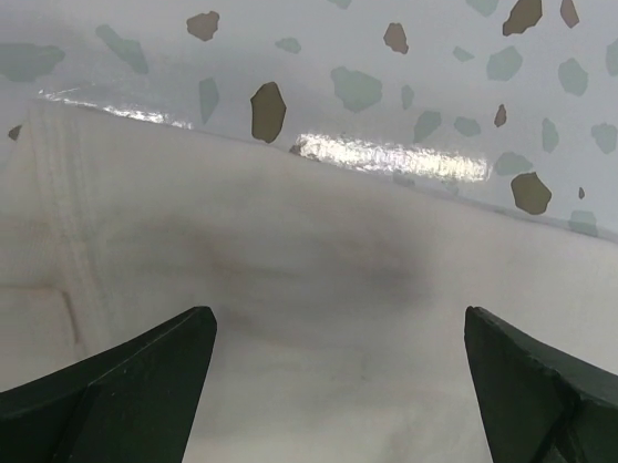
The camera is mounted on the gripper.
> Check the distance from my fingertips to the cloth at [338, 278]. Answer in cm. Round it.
About 3 cm.
